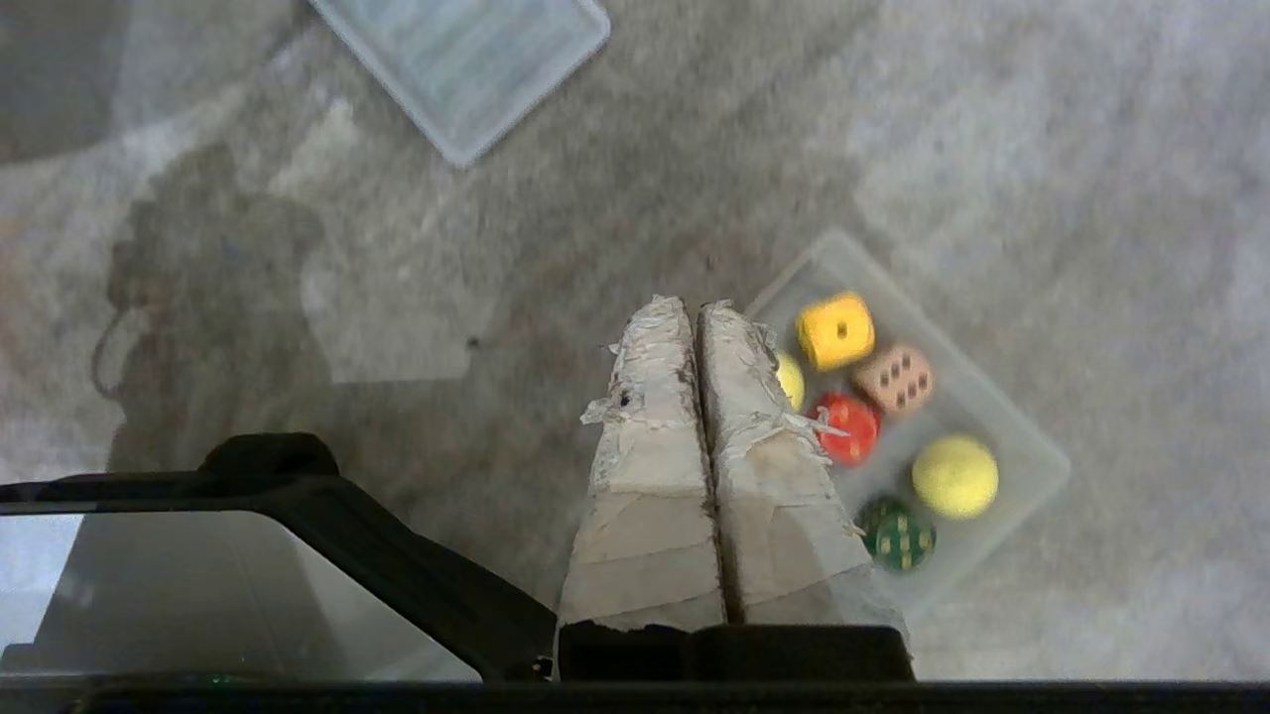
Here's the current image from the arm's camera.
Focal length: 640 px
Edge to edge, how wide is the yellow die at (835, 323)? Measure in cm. 5.7 cm
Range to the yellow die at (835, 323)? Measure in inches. 19.8 in
